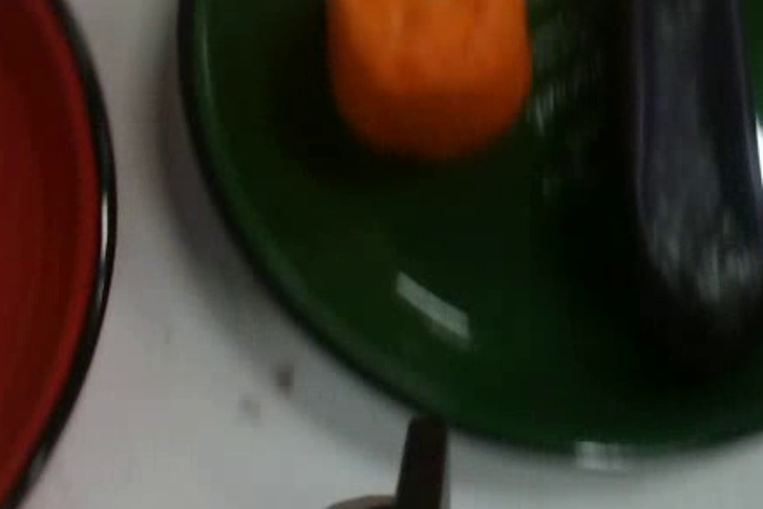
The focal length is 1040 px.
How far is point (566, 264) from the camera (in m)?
0.289
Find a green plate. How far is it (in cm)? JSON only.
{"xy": [461, 283], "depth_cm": 28.6}
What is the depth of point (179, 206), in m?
0.284
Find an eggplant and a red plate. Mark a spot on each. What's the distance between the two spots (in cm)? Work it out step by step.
Eggplant: at (696, 187), depth ≈ 26.6 cm
Red plate: at (30, 165), depth ≈ 27.9 cm
Difference in the image plane ≈ 17.4 cm
Depth difference = 27.9 − 26.6 = 1.3 cm
Distance = √(difference in the image plane² + depth difference²) = √(17.4² + 1.3²) = 17.4 cm
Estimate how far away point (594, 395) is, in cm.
27.5
